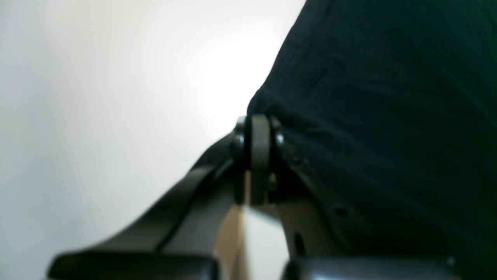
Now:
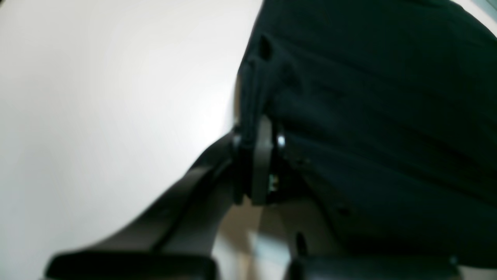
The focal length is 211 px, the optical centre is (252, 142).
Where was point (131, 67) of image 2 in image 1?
out of view
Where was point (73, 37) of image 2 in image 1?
out of view
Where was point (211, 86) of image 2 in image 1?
out of view
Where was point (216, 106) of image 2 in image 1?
out of view
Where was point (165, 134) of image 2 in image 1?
out of view
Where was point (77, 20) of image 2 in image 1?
out of view
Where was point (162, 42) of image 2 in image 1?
out of view
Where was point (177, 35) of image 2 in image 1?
out of view
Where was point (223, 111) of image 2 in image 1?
out of view
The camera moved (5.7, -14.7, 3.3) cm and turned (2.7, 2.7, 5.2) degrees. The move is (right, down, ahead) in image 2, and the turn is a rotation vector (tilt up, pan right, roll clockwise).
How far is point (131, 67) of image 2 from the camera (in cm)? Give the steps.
In image 1: out of view, so can't triangulate
Depth by eye ≈ 18.0 cm
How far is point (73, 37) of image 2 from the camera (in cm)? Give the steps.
In image 1: out of view, so can't triangulate
Depth by eye ≈ 17.9 cm
